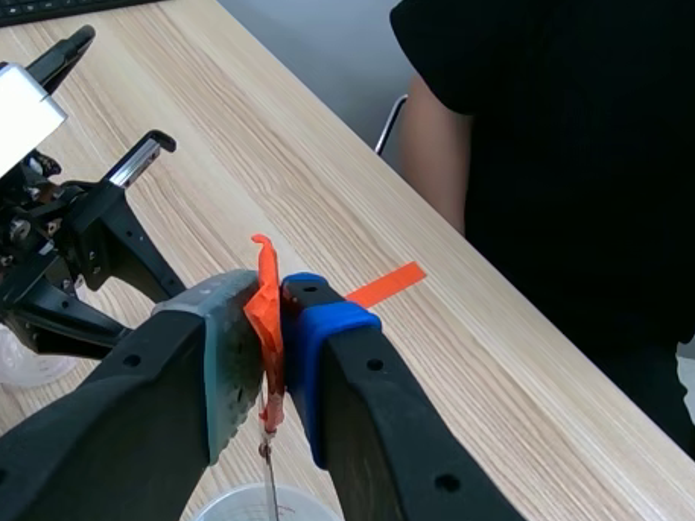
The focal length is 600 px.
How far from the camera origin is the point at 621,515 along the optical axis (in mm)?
427

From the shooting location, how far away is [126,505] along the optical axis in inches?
3.13

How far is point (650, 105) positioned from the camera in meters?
0.510

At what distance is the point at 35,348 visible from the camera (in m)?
0.259

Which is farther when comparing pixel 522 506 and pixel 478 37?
pixel 478 37

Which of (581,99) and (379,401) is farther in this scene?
(581,99)

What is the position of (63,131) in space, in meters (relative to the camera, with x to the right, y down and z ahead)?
(-0.278, -0.126, 0.574)

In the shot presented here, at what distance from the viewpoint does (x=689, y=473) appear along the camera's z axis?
45.9 cm

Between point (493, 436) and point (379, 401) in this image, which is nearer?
point (379, 401)

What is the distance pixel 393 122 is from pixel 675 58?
43.1cm

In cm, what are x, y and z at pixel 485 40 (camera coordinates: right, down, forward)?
(13.0, -20.7, 57.0)

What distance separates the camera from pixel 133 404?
0.078 metres

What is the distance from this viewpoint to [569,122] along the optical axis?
1.827ft

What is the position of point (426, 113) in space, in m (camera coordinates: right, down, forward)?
(0.086, -0.160, 0.657)

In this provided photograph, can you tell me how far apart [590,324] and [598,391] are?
0.693ft

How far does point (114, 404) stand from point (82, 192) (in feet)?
0.701

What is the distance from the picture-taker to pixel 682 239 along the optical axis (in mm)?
575

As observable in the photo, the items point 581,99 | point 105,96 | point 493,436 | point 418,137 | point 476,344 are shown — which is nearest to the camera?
point 493,436

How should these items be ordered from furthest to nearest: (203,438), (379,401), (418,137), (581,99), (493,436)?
(418,137)
(581,99)
(493,436)
(203,438)
(379,401)

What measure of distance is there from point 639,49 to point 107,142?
0.482m

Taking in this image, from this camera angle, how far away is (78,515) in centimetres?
6.8

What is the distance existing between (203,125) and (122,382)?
1.874ft

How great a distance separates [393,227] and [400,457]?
1.661 ft
